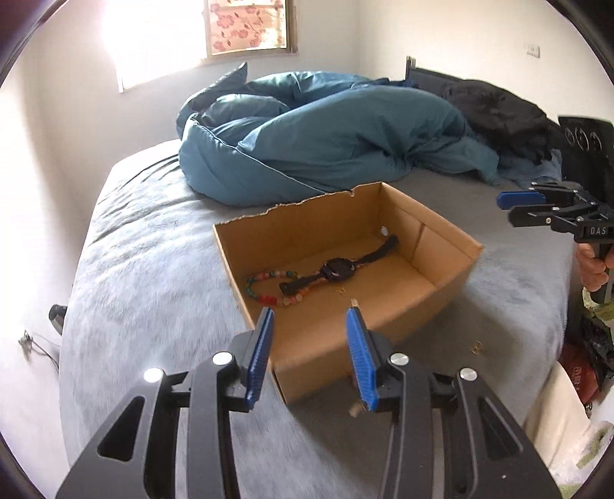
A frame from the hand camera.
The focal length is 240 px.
The z-distance from the camera to the surface at x=414, y=248 is 14.6 inches.
The camera sees the surface at x=388, y=402 at a depth of 2.5 inches.
The camera sees the surface at x=347, y=80 at a depth of 22.2 inches.
